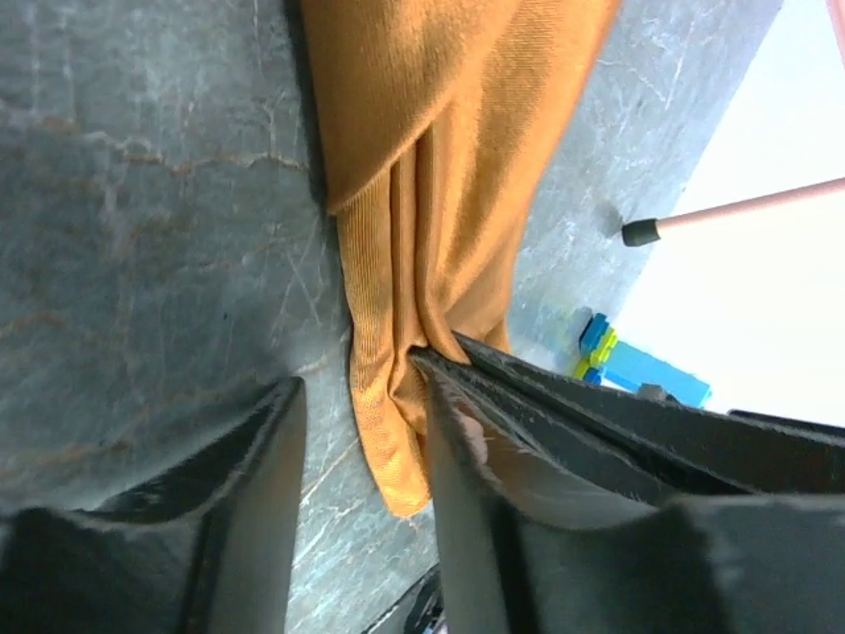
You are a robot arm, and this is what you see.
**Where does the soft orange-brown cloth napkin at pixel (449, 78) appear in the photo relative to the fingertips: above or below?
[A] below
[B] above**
[B] above

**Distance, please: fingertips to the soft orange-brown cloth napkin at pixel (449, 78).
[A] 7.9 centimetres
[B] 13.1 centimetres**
[A] 7.9 centimetres

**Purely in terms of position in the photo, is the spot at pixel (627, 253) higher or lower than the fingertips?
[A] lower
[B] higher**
[B] higher

